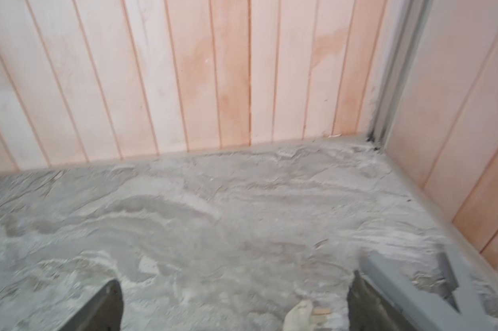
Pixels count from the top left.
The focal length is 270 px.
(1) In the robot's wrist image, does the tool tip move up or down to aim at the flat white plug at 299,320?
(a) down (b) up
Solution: (a)
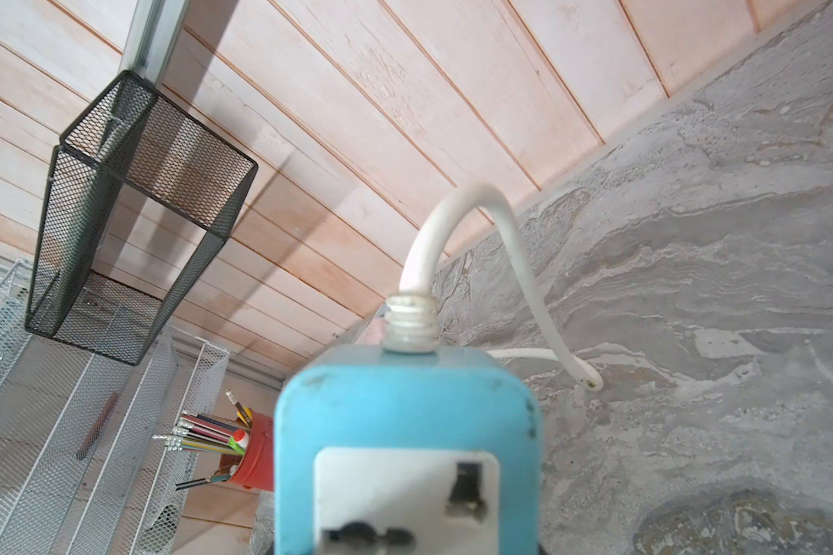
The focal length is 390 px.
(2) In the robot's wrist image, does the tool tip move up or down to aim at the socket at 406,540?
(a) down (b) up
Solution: (b)
